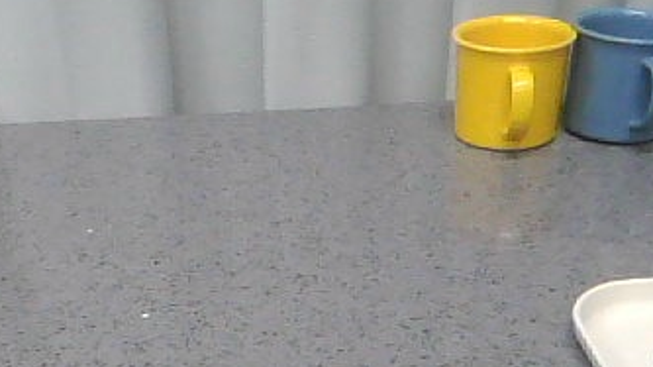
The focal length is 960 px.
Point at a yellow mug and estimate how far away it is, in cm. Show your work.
Location: (510, 57)
Edge pixels: (457, 82), (565, 82)
Size in the image = 565 - 457 = 108 px
True size ≈ 6.6 cm
Depth = focal length × true size / size in the image = 960 × 6.6 / 108 = 58.7 cm
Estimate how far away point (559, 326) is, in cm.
44.5
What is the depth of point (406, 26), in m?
0.701
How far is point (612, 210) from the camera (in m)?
0.545
